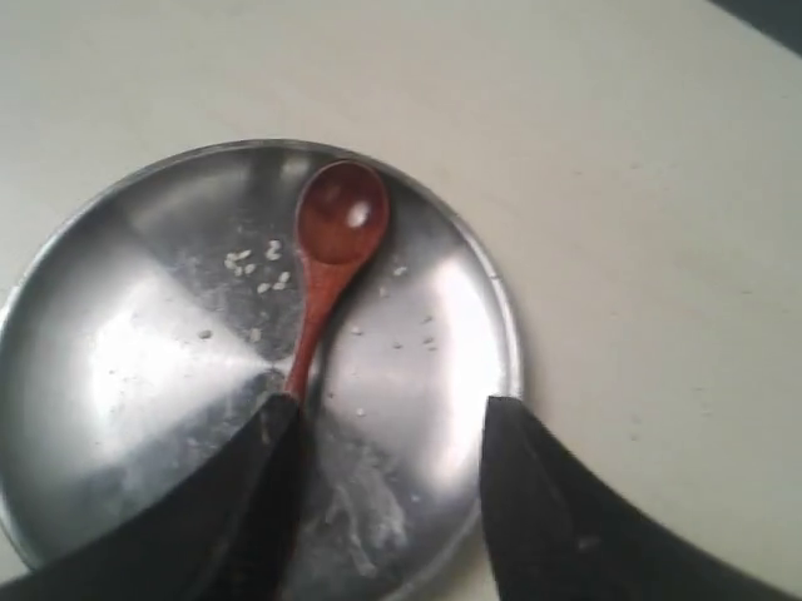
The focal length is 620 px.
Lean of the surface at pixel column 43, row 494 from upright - 66°
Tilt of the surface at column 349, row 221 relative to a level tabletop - 7°
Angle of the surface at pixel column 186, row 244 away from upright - 81°
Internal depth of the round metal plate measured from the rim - 1.2 centimeters
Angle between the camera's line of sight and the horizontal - 68°
